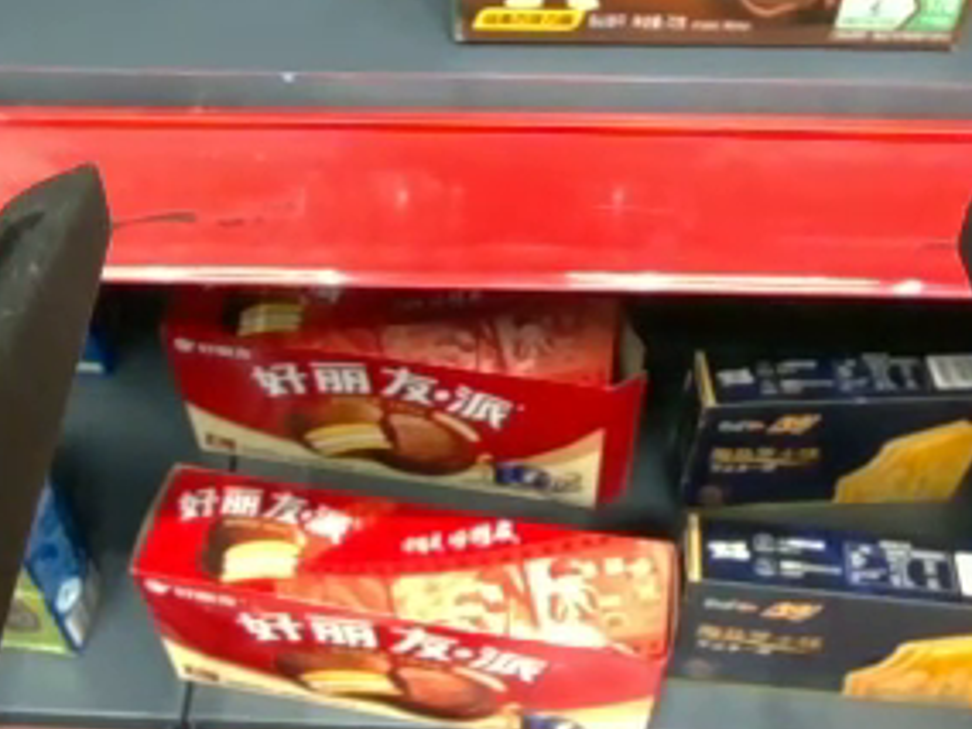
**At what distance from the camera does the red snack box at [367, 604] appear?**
around 47.6 cm

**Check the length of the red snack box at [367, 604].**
around 23.1 cm

